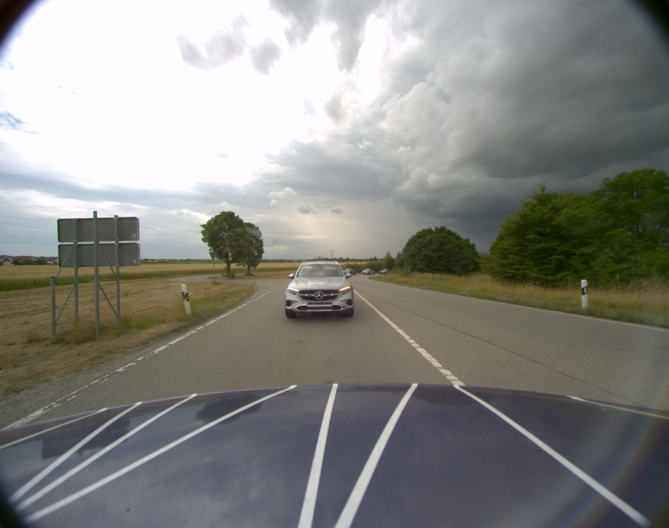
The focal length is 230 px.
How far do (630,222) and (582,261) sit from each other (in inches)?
263

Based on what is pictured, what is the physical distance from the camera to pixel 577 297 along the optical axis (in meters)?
8.96

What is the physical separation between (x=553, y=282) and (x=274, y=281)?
68.4 ft

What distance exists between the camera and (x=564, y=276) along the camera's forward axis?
13.5m

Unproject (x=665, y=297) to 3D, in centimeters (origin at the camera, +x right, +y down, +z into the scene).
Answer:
(1019, 97, 726)

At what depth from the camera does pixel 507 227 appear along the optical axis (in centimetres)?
1618

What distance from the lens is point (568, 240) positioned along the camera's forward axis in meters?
14.4

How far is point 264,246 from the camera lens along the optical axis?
3690 centimetres

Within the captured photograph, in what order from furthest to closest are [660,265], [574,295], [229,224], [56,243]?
[229,224] → [660,265] → [574,295] → [56,243]

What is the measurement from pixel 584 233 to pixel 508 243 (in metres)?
4.18

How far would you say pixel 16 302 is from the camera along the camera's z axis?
11548mm

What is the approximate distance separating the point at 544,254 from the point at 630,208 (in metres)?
6.98

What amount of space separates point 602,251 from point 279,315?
756 inches

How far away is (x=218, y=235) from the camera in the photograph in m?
29.6

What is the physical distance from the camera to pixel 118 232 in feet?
19.2

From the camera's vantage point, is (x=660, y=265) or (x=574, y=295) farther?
(x=660, y=265)

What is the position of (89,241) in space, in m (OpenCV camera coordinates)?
(-5.53, -0.55, 5.28)

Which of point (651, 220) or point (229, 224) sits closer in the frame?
point (651, 220)

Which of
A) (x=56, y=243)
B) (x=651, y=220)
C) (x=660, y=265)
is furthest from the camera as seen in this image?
(x=651, y=220)

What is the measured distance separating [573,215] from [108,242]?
20578mm

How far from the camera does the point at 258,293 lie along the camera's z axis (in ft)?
45.9

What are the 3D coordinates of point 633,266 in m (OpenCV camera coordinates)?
(15.24, 0.01, 12.03)
